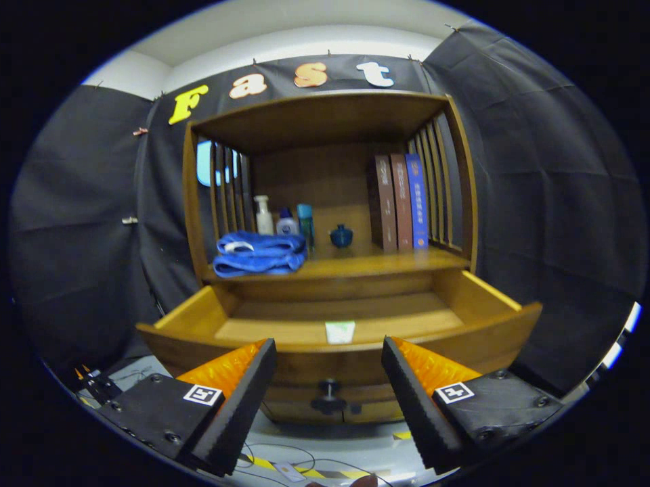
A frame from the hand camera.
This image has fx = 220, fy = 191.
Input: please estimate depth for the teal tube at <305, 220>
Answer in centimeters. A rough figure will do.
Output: ~57 centimeters.
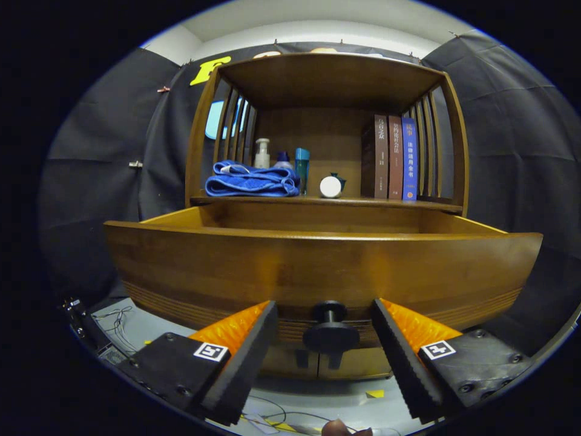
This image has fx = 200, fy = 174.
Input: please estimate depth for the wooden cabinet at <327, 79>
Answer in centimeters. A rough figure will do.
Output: ~40 centimeters.
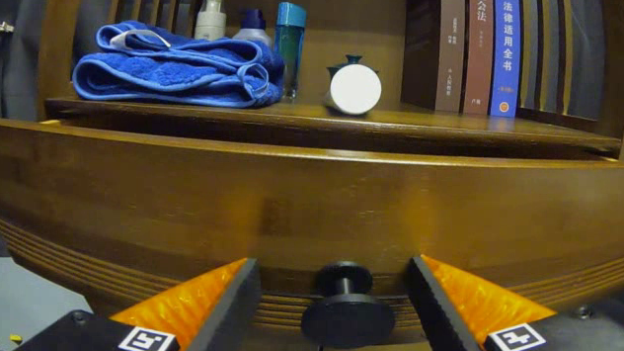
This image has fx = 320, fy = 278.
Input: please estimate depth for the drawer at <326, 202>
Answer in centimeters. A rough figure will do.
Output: ~14 centimeters.
